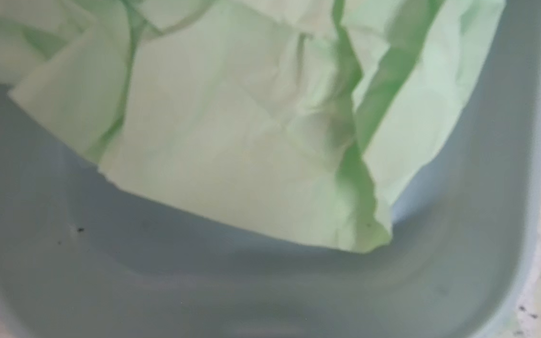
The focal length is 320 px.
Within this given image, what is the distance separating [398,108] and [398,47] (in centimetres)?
1.1

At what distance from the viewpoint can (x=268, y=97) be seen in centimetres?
6.4

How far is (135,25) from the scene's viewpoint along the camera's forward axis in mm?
63

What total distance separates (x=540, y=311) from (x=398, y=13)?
115mm

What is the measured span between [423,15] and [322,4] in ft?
0.07

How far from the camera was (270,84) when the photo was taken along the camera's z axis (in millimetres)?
64

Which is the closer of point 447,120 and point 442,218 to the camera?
point 447,120

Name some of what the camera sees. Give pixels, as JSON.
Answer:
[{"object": "crumpled pale green paper scrap", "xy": [219, 85]}, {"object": "grey-blue dustpan", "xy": [269, 292]}]

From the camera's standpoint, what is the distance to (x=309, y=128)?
66 millimetres

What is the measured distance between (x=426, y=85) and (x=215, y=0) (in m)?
0.04

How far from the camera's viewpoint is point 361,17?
6.0 centimetres

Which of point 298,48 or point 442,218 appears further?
point 442,218

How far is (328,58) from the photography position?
0.206 feet

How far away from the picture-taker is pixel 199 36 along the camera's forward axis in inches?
2.44

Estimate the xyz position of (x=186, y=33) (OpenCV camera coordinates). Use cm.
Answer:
(-1.6, -2.5, 6.2)

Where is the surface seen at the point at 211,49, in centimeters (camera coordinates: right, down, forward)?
(-1.1, -2.2, 6.3)

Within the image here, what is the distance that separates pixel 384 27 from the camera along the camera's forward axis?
0.06 meters
